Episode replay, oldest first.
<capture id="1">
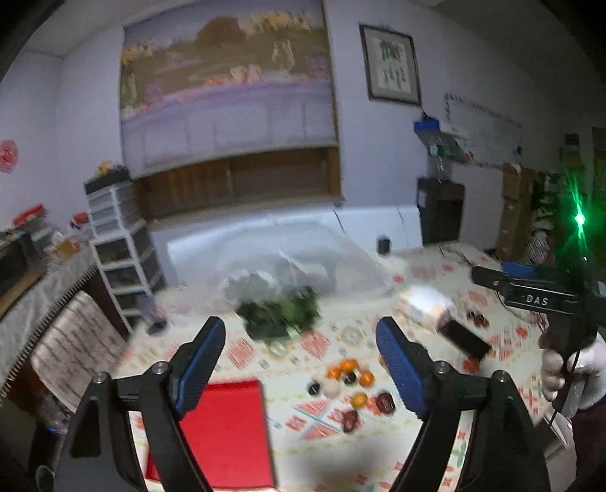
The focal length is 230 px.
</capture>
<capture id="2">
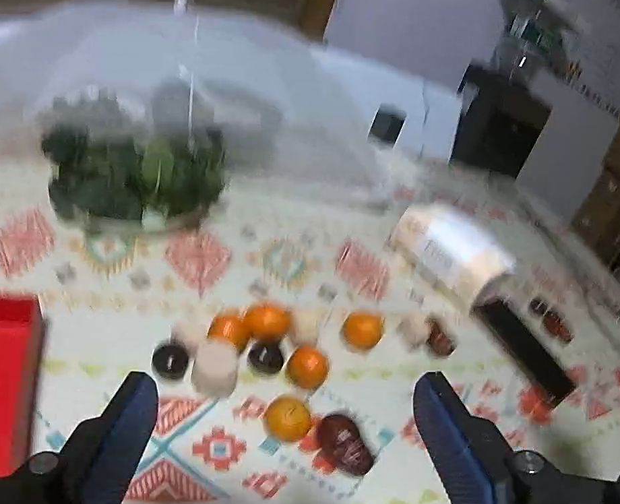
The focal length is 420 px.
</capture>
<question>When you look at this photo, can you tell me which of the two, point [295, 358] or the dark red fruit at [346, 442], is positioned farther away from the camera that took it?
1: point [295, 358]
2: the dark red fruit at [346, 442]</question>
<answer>1</answer>
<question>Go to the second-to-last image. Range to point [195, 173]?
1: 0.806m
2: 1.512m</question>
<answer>2</answer>
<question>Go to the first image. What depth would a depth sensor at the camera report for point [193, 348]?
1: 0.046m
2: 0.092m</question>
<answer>2</answer>
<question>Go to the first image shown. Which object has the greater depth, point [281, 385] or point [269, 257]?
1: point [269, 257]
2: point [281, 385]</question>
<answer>1</answer>
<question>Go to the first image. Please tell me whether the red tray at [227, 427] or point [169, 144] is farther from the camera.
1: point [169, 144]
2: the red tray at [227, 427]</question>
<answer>1</answer>
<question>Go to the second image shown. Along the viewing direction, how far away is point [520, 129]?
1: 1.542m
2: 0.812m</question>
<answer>1</answer>
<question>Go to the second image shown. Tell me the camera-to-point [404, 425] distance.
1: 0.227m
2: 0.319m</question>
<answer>2</answer>
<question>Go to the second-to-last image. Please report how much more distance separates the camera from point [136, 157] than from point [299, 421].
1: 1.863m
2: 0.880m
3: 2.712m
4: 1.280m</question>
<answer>2</answer>
